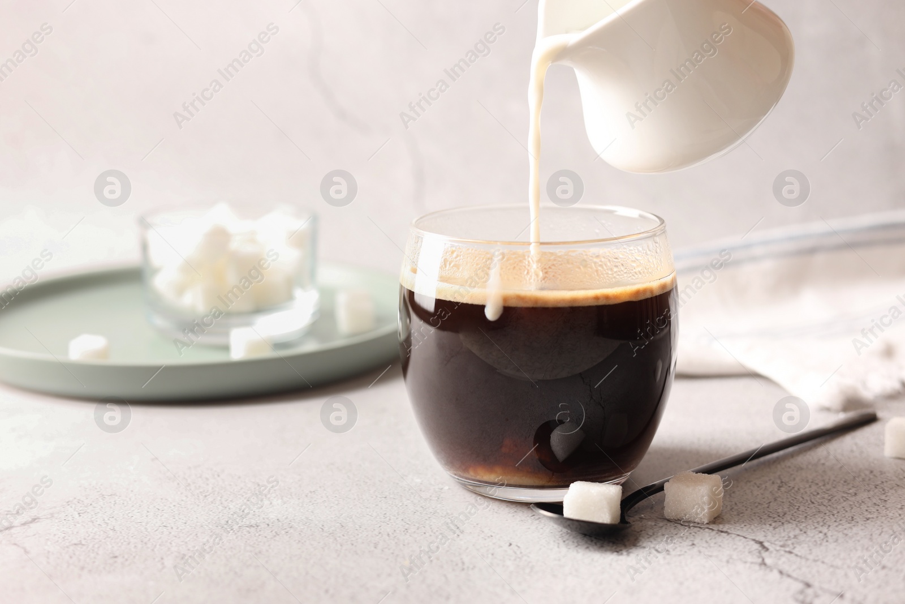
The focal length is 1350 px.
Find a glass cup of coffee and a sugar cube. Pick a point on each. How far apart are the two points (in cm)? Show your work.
Glass cup of coffee: pixel (538, 344), depth ≈ 40.1 cm
Sugar cube: pixel (693, 497), depth ≈ 41.0 cm
Gap across the image ≈ 6.7 cm
Depth gap = 41.0 − 40.1 = 0.9 cm
Total distance = √(gap across the image² + depth gap²) = √(6.7² + 0.9²) = 6.8 cm
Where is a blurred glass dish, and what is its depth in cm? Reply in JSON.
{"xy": [230, 271], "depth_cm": 56.4}
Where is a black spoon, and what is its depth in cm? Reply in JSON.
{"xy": [708, 468], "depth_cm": 44.0}
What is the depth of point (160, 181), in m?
0.760
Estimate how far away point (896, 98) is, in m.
0.672
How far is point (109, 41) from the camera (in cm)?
73.7
